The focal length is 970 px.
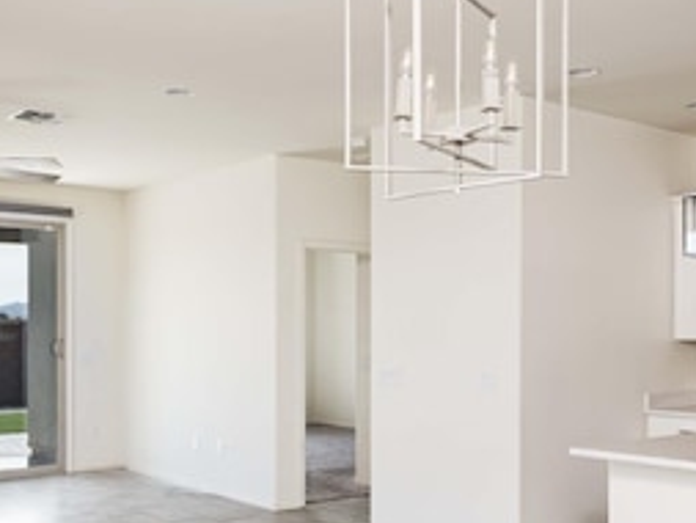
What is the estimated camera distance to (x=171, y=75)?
17.2ft

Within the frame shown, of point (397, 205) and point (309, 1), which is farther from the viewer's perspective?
point (397, 205)

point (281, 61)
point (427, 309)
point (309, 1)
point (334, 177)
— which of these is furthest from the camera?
point (334, 177)

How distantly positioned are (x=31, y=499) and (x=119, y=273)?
2.59 m

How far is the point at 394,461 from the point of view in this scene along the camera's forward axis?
612 centimetres

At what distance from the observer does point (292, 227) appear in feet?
24.7

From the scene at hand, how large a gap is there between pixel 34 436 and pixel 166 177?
109 inches

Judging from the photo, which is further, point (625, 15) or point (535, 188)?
point (535, 188)

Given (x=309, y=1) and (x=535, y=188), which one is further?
(x=535, y=188)

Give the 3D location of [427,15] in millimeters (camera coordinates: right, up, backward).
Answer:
(331, 1018, -4227)

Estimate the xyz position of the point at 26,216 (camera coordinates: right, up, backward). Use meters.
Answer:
(-2.94, 0.40, -8.88)

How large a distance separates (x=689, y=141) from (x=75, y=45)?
4106 millimetres

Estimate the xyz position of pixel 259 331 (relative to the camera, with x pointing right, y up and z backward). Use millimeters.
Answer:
(-690, -557, -7528)

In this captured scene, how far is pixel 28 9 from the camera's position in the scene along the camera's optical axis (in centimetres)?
418

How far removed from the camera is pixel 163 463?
8.71 metres

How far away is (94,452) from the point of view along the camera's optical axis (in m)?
9.18

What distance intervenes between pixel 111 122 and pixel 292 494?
3.06m

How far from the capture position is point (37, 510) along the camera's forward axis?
7.18m

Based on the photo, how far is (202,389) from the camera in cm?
821

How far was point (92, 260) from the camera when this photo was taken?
9.32 metres

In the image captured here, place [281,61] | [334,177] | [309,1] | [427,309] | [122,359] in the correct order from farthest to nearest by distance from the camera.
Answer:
[122,359] → [334,177] → [427,309] → [281,61] → [309,1]

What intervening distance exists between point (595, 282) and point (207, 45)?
8.87ft

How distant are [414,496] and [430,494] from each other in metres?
0.15
